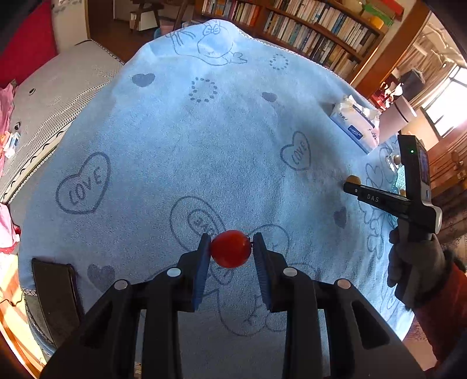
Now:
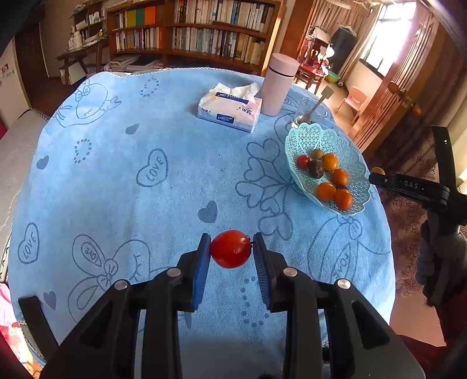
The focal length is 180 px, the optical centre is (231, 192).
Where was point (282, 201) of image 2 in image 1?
[381, 225]
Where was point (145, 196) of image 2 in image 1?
[290, 179]
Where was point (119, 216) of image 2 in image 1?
[258, 190]
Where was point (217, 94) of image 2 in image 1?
[353, 106]
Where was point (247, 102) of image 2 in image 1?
[374, 127]
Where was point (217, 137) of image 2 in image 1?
[346, 146]
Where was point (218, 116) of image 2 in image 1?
[351, 127]
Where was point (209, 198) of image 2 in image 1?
[342, 203]
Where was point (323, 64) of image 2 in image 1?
[388, 99]
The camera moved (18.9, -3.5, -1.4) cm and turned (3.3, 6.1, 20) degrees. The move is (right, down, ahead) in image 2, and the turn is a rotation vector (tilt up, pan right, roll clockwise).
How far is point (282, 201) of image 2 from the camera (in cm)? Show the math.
In image 1: (381, 225)
Lens distortion: too large to triangulate
Depth by eye ≈ 30.7 cm
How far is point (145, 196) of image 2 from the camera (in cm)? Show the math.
In image 1: (290, 179)
Lens distortion: too large to triangulate
Depth by eye ≈ 26.9 cm
